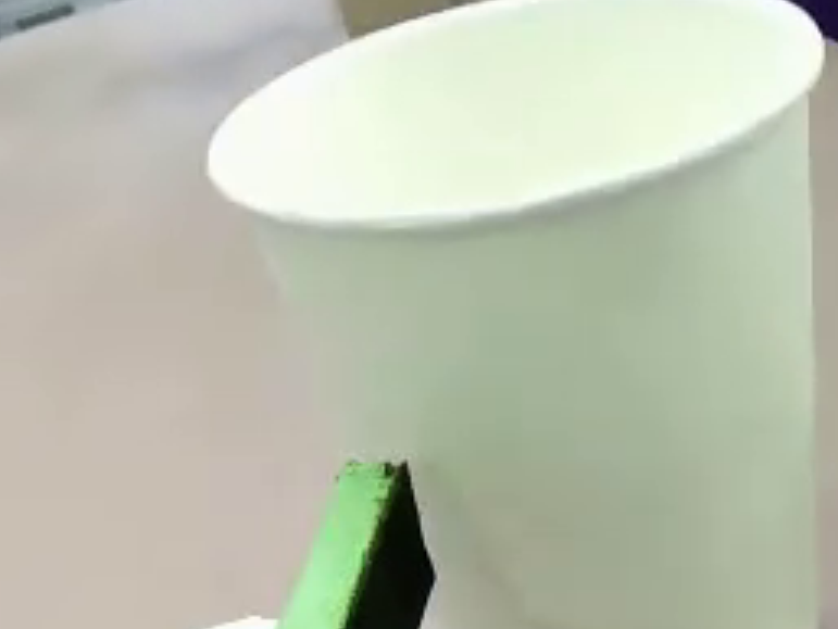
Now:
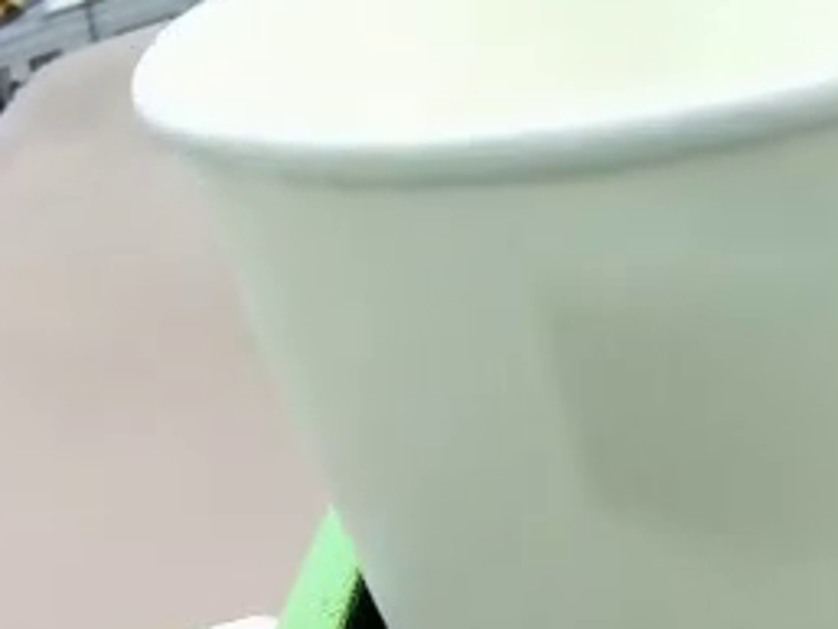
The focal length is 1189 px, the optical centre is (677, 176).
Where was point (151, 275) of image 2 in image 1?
[98, 240]
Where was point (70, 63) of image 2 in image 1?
out of view
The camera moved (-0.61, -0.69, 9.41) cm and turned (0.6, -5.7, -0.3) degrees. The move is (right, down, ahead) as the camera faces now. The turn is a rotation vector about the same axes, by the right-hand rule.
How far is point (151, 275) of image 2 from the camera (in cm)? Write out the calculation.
In image 1: (98, 240)
Lens distortion: too large to triangulate
Estimated depth ≈ 49.3 cm
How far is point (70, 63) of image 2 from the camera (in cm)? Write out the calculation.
In image 1: out of view, so can't triangulate
Estimated depth ≈ 96.7 cm
